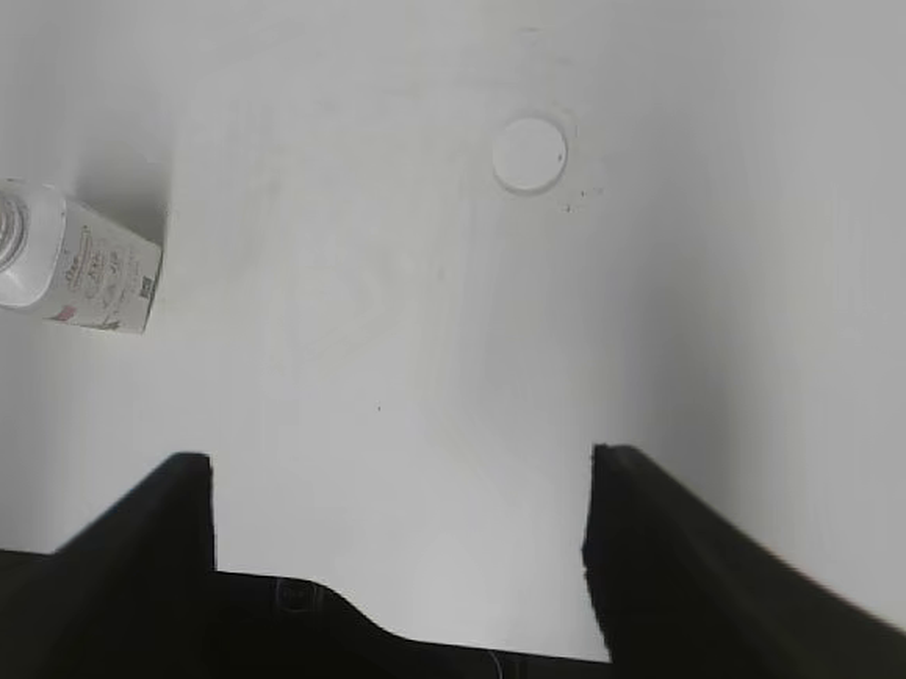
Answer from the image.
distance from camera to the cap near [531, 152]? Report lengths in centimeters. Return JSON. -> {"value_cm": 41}
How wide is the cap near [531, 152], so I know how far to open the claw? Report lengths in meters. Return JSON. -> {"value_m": 0.04}
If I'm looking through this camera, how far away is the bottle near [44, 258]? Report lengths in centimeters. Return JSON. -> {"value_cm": 34}
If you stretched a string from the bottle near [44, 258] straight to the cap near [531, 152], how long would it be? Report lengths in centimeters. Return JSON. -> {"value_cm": 24}
